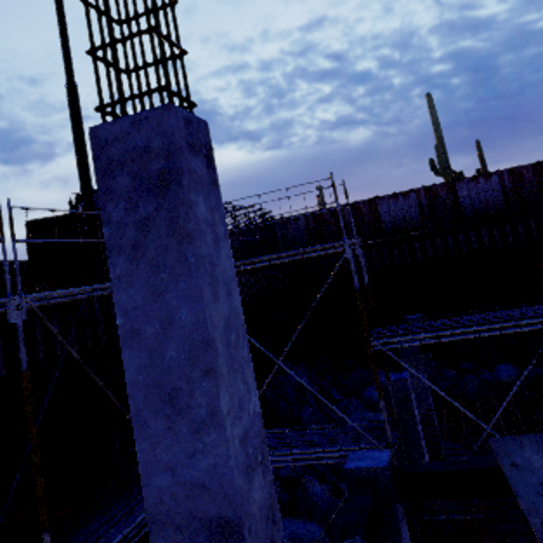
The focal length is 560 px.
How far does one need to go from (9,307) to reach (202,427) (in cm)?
526

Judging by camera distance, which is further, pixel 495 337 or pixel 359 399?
pixel 359 399

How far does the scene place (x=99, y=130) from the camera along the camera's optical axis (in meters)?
3.42

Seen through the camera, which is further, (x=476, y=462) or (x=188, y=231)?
(x=476, y=462)

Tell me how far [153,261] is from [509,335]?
1590 cm

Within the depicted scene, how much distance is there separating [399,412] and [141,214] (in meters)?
10.8

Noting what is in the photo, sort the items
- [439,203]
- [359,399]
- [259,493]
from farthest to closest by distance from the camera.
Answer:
[439,203], [359,399], [259,493]

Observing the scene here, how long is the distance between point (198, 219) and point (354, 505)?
209 inches

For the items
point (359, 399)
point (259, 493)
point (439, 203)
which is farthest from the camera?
point (439, 203)

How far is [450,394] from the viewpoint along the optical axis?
23792mm

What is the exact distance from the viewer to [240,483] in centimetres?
336

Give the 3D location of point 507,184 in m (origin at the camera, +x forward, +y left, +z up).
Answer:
(27.81, -11.55, 4.43)

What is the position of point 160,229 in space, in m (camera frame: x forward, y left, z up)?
(3.34, 0.68, 0.27)

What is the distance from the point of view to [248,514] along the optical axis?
11.2 feet

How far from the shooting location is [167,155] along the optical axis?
3.30m

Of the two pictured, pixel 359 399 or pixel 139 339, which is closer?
pixel 139 339

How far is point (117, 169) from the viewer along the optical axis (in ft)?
11.2

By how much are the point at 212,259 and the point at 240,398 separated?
87 centimetres

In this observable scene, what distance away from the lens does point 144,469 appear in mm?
3463

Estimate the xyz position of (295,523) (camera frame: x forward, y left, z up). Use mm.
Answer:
(14706, -526, -6013)

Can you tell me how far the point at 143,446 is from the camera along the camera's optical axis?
11.3 ft

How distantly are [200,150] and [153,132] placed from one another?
40 cm

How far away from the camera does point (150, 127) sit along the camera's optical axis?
3319mm
